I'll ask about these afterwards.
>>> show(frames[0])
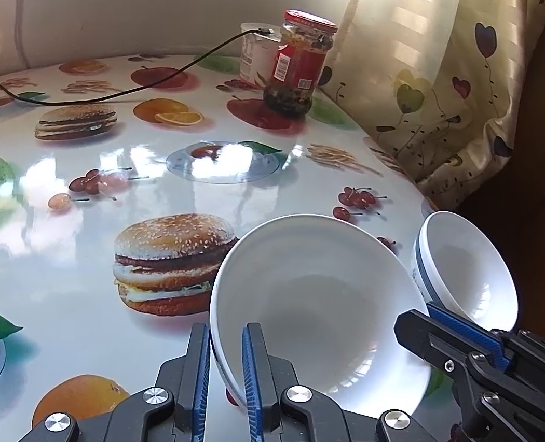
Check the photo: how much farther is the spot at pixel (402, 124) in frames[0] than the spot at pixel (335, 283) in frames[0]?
36 cm
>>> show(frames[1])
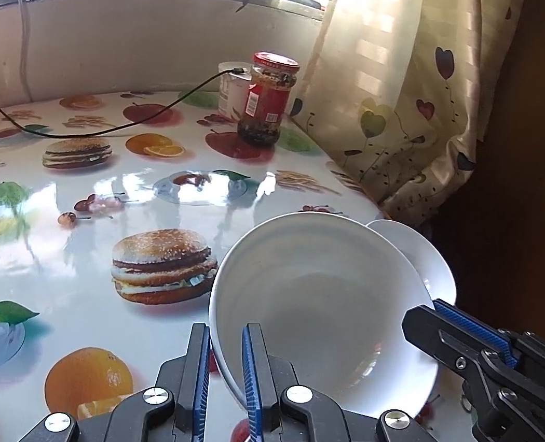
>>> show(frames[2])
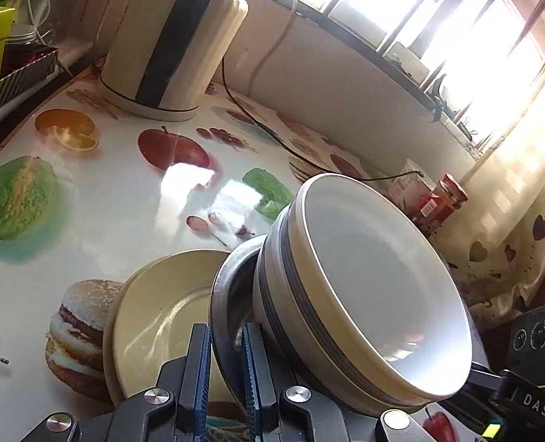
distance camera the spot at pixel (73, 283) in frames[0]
17 cm
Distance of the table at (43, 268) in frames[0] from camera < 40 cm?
yes
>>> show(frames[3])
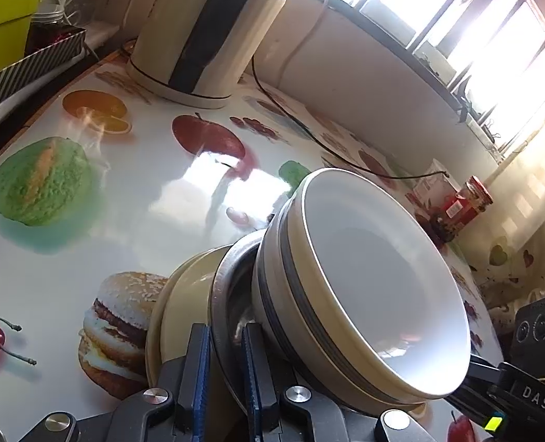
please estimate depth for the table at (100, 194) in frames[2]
23 cm
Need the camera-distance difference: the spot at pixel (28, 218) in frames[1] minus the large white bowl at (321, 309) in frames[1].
9 cm
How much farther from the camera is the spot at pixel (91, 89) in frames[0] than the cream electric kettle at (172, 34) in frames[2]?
10 cm
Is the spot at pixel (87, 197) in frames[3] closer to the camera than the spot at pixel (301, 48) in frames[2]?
yes
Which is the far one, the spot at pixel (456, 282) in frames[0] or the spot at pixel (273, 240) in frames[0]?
the spot at pixel (456, 282) in frames[0]
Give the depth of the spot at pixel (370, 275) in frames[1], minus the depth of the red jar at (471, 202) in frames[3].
-35 cm
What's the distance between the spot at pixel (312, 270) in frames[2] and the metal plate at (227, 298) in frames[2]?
5 cm
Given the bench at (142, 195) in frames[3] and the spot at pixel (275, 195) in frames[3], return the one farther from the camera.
the spot at pixel (275, 195) in frames[3]
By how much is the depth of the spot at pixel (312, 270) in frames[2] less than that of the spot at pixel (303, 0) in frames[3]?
38 cm
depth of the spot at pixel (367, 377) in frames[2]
8 cm
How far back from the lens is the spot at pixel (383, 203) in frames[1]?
63 cm
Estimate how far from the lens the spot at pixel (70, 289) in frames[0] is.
17 cm
